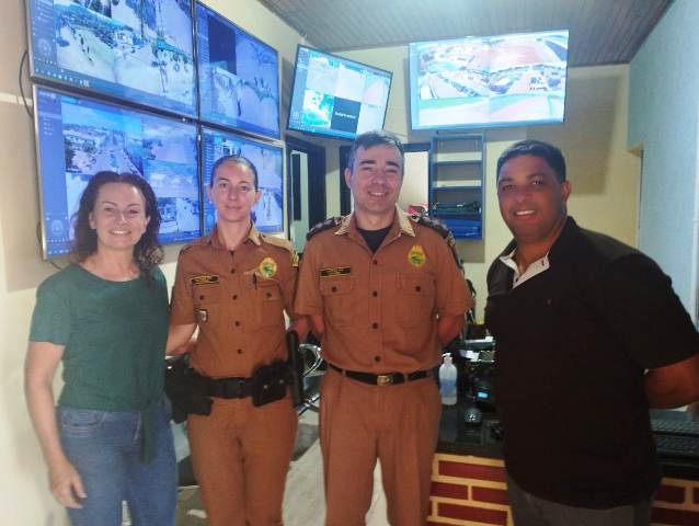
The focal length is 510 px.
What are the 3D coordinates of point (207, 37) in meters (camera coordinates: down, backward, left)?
(-1.31, -2.99, 0.83)

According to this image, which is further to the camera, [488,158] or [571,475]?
[488,158]

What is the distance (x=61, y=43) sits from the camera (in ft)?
6.48

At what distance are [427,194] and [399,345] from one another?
12.2 feet

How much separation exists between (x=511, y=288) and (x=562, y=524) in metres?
0.60

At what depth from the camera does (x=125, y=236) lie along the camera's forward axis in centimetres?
159

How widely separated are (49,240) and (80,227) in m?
0.39

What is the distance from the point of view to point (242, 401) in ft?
5.84

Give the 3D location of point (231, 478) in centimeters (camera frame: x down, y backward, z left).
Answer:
(75, -180, 41)

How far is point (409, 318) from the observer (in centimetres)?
180

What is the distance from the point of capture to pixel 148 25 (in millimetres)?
2471

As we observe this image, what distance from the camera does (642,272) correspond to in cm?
113

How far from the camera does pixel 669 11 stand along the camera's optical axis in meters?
3.96

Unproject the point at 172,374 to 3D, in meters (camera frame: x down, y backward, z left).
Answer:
(0.40, -1.85, 0.64)

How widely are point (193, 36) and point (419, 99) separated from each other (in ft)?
8.24

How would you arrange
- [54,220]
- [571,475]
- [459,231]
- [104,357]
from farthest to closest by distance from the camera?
[459,231] > [54,220] > [104,357] > [571,475]

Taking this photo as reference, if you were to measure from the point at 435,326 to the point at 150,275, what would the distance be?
101 cm

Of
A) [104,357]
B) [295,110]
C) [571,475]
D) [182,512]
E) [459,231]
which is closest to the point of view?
[571,475]

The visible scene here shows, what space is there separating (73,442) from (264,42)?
10.4 feet

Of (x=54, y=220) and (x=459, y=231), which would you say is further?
(x=459, y=231)

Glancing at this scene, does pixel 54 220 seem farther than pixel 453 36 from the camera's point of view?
No

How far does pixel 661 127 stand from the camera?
4176 millimetres

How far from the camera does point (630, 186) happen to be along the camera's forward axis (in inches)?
224
